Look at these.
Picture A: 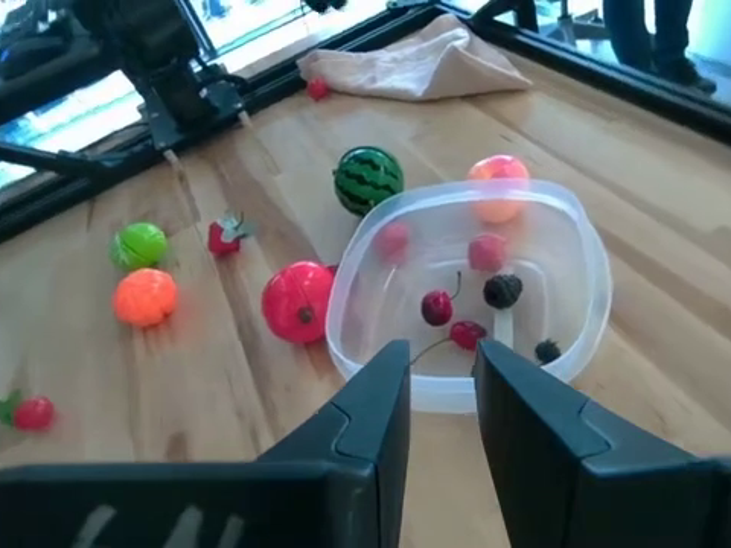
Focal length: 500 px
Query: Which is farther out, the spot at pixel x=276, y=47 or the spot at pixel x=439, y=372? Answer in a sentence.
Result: Comparing how far the spot at pixel x=276, y=47 and the spot at pixel x=439, y=372 are from the camera, the farther is the spot at pixel x=276, y=47.
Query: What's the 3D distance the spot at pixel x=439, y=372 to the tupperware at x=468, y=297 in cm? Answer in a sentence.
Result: Between the spot at pixel x=439, y=372 and the tupperware at x=468, y=297, the distance is 6.4cm.
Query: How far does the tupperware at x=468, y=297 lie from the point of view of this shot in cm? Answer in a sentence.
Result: The z-distance from the camera to the tupperware at x=468, y=297 is 36.0cm.
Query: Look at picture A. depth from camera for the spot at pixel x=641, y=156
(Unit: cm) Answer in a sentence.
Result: The picture puts the spot at pixel x=641, y=156 at a depth of 40.3cm.
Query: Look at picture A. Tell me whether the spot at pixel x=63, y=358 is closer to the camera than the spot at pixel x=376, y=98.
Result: yes
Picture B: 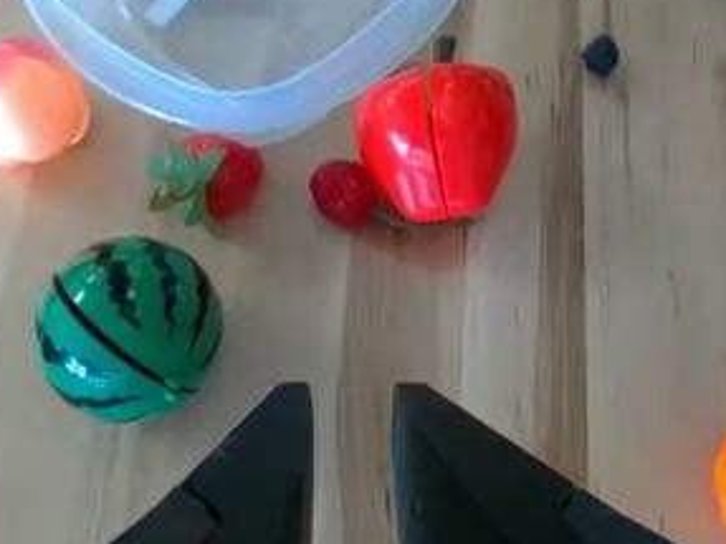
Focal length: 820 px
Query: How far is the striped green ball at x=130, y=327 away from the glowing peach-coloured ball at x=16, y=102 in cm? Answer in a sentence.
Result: The vector from the striped green ball at x=130, y=327 to the glowing peach-coloured ball at x=16, y=102 has a length of 11.5cm.
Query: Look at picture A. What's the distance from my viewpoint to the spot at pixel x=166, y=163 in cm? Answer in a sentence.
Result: From the lens, the spot at pixel x=166, y=163 is about 66.4cm away.
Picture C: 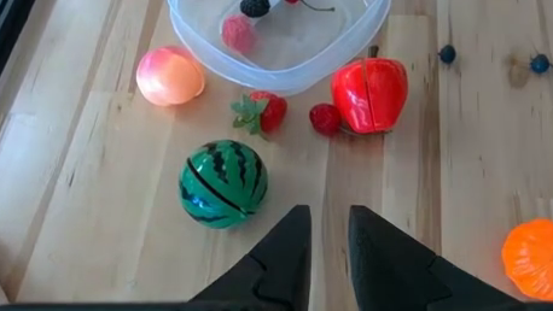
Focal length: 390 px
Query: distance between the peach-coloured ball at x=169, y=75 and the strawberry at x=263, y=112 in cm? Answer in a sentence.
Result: The distance of the peach-coloured ball at x=169, y=75 from the strawberry at x=263, y=112 is about 8.1cm.
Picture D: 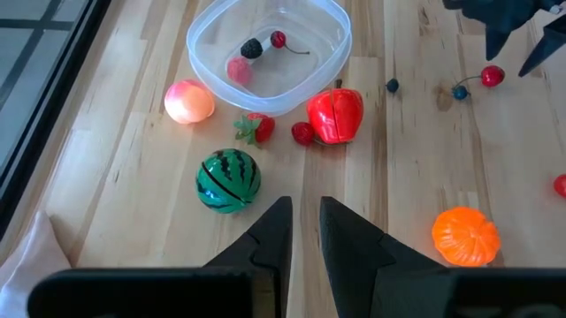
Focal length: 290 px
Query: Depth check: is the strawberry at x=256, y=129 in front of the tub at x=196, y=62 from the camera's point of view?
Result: yes
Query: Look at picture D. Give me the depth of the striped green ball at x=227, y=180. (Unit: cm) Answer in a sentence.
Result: Looking through the camera, the striped green ball at x=227, y=180 is about 25.0cm away.
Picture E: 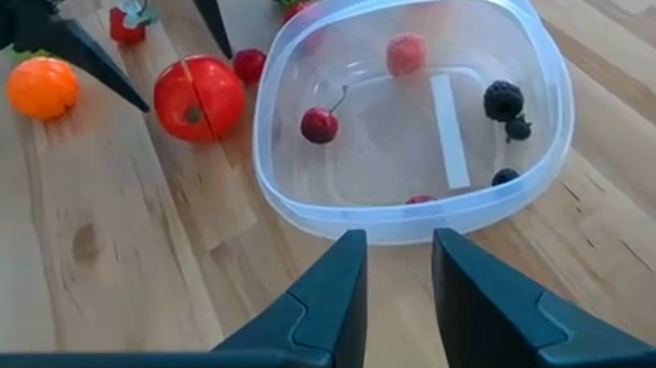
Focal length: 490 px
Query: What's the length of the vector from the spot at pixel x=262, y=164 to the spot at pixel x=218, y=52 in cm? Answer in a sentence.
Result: A string stretched from the spot at pixel x=262, y=164 to the spot at pixel x=218, y=52 would measure 14.3cm.
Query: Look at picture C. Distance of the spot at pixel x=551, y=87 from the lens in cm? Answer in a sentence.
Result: The distance from the camera to the spot at pixel x=551, y=87 is 30.5cm.
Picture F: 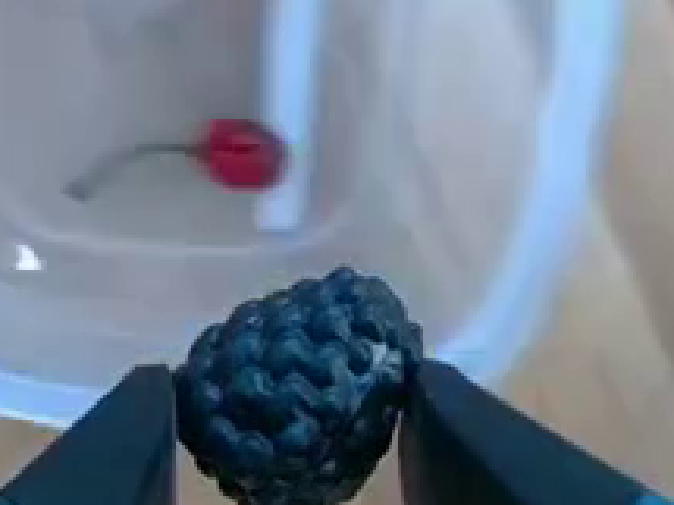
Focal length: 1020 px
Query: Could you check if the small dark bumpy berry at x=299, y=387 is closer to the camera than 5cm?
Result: no
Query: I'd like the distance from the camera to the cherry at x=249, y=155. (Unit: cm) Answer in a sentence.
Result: Relative to the camera, the cherry at x=249, y=155 sits at a depth of 26.1cm.
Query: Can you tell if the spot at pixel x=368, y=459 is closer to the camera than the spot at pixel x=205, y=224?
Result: yes
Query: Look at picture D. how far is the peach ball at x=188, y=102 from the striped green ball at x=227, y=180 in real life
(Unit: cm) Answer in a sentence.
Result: Between the striped green ball at x=227, y=180 and the peach ball at x=188, y=102, the distance is 11.5cm.
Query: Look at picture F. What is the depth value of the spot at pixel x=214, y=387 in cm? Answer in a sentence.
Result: The estimated depth of the spot at pixel x=214, y=387 from the camera is 10.3cm.
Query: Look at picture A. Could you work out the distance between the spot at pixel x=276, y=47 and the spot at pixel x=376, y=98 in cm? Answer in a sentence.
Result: From the spot at pixel x=276, y=47 to the spot at pixel x=376, y=98 it is 26.7cm.
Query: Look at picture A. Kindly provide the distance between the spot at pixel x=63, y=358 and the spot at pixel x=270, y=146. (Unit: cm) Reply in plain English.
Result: Straight-line distance, the spot at pixel x=63, y=358 to the spot at pixel x=270, y=146: 31.2cm.
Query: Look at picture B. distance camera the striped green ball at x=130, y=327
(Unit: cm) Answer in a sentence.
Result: Looking through the camera, the striped green ball at x=130, y=327 is about 24.4cm away.
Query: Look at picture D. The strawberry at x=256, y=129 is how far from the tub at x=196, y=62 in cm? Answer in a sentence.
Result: The estimated distance from the strawberry at x=256, y=129 to the tub at x=196, y=62 is 14.1cm.
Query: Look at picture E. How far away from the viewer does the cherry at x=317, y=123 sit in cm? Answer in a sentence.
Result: Measured from the camera, the cherry at x=317, y=123 is 32.0cm away.
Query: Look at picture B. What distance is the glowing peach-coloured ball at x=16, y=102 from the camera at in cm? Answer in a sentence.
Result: As far as I can tell, the glowing peach-coloured ball at x=16, y=102 is 29.9cm from the camera.
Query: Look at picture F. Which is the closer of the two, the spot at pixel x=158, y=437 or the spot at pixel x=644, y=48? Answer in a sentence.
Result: In the depth comparison of the spot at pixel x=158, y=437 and the spot at pixel x=644, y=48, the closer one is the spot at pixel x=158, y=437.
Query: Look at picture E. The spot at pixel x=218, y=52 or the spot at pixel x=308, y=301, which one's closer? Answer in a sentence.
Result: Between the spot at pixel x=308, y=301 and the spot at pixel x=218, y=52, the lens is nearest to the spot at pixel x=308, y=301.
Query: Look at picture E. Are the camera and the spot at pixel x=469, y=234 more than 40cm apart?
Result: no
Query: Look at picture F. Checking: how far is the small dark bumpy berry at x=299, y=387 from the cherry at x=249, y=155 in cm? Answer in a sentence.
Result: As the crow flies, the small dark bumpy berry at x=299, y=387 to the cherry at x=249, y=155 is 16.5cm.
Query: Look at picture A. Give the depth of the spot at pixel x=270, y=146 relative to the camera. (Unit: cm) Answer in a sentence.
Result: The camera is separated from the spot at pixel x=270, y=146 by 60.8cm.
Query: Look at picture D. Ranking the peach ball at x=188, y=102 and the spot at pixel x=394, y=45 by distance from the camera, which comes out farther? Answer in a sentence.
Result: Between the spot at pixel x=394, y=45 and the peach ball at x=188, y=102, the one that lies farther from the camera is the spot at pixel x=394, y=45.
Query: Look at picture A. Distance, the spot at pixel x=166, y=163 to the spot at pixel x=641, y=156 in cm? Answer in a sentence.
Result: Between the spot at pixel x=166, y=163 and the spot at pixel x=641, y=156, the distance is 55.7cm.
